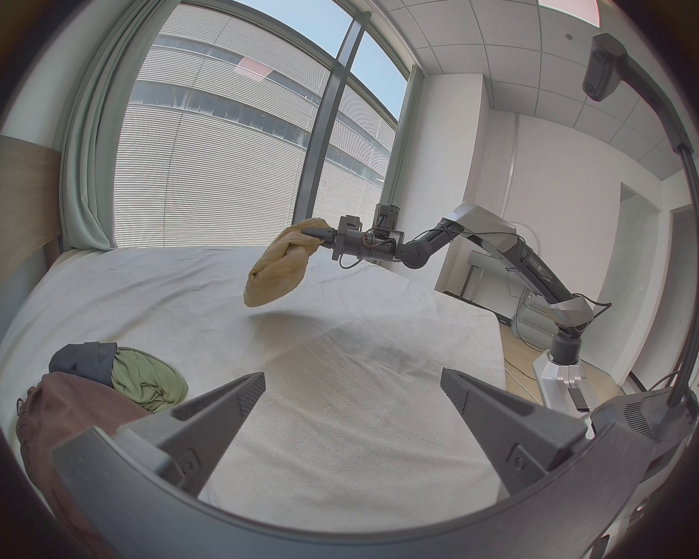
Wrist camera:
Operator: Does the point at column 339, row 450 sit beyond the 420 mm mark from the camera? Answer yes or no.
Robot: no
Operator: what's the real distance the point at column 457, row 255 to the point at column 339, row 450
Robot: Approximately 2561 mm.
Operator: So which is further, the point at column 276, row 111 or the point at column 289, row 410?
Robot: The point at column 276, row 111.
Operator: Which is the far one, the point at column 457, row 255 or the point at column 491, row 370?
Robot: I think the point at column 457, row 255.
